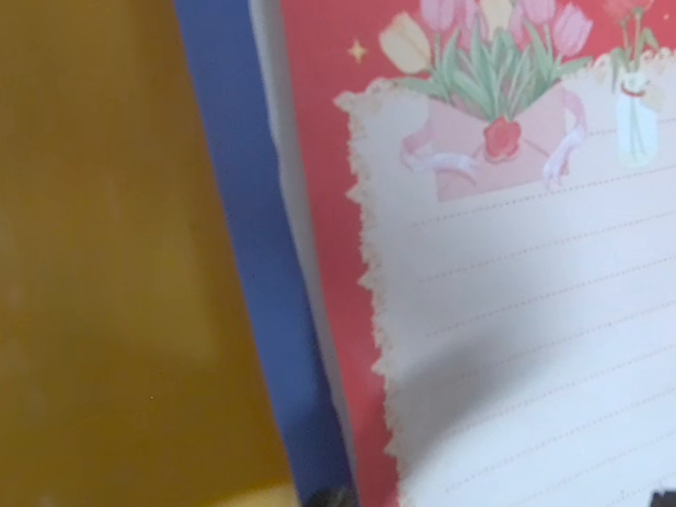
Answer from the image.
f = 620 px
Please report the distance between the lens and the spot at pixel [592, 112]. 99 millimeters
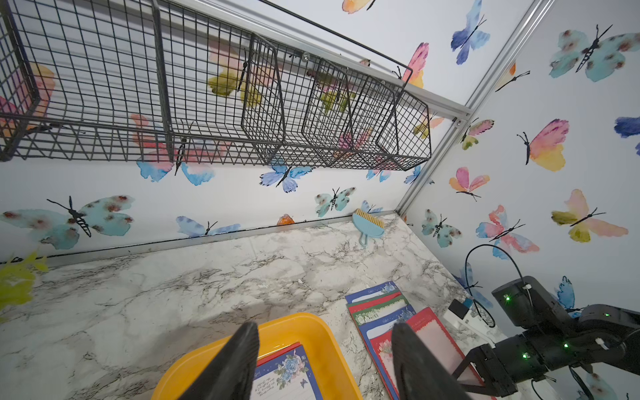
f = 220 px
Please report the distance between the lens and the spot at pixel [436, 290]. 659 millimeters
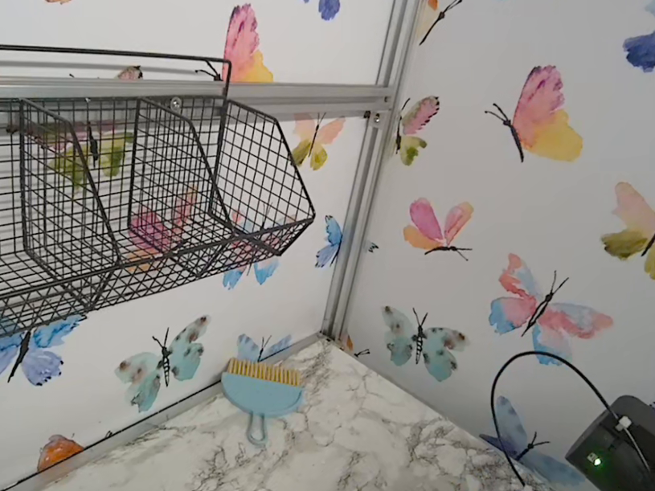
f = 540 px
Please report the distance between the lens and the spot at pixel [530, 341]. 831 millimeters
